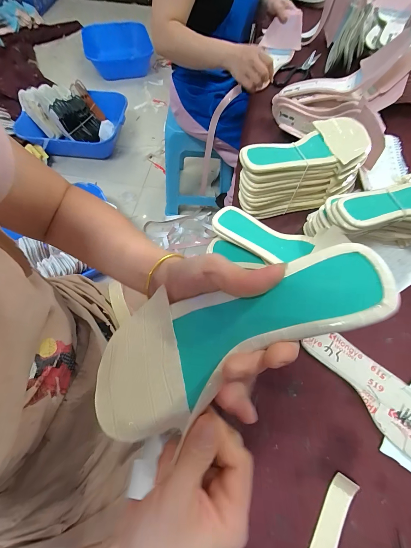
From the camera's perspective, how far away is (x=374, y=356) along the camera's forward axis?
1.177 ft

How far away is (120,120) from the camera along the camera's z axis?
1.436 metres

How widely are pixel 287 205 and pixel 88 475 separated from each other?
0.551 m

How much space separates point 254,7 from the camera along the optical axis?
2.360 ft

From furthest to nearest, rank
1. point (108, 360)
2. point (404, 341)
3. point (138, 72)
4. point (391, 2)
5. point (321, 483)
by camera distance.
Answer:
1. point (138, 72)
2. point (391, 2)
3. point (404, 341)
4. point (321, 483)
5. point (108, 360)

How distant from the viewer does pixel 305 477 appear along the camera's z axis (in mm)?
296

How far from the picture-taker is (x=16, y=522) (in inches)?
11.66

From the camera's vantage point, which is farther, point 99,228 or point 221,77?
point 221,77

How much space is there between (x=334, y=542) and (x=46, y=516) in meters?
0.356

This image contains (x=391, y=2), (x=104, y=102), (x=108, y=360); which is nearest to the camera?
(x=108, y=360)

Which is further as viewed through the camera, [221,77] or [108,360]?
[221,77]

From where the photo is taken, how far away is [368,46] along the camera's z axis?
646mm

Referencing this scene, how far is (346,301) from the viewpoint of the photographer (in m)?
0.155

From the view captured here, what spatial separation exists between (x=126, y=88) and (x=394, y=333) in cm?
230.2

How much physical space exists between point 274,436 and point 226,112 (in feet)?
2.936

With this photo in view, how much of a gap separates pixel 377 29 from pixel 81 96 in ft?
4.921

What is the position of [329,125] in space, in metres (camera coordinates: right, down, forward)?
(0.224, -0.269, 0.434)

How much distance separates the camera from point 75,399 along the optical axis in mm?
297

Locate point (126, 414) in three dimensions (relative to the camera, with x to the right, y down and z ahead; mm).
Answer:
(-60, 107, 182)

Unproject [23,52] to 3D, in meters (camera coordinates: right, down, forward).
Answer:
(-1.393, -1.699, 1.837)

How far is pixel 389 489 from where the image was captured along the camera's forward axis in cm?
29.3

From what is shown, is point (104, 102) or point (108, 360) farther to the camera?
point (104, 102)

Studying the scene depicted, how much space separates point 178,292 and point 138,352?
6.0 centimetres
